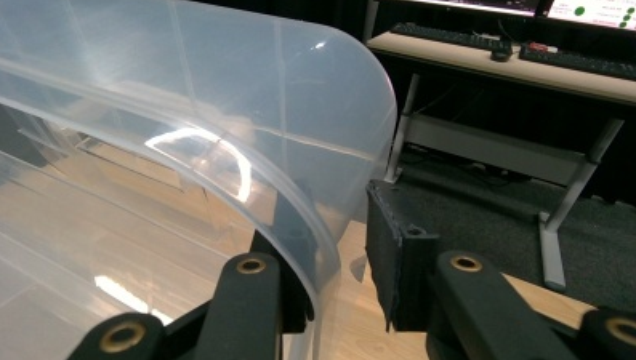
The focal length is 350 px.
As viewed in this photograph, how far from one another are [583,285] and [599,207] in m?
0.72

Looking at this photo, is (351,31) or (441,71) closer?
(441,71)

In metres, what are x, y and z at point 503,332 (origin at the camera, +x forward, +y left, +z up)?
(0.052, -0.028, -0.023)

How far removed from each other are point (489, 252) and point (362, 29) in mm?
1308

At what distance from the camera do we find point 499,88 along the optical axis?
0.99m

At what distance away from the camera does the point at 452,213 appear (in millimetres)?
1671

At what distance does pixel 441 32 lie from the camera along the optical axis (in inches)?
52.43

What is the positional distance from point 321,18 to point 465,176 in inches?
46.85

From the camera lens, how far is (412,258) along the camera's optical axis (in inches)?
2.89

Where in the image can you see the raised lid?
(212, 128)

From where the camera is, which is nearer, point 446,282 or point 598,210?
point 446,282

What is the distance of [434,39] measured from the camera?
1268mm

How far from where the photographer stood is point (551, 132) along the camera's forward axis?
5.730 ft

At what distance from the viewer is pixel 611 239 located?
164.1cm

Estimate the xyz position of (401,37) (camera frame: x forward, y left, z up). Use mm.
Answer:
(1251, -296, 509)

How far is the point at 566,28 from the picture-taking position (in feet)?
4.63

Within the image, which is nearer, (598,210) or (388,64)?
(388,64)

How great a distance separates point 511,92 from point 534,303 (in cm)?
74.8
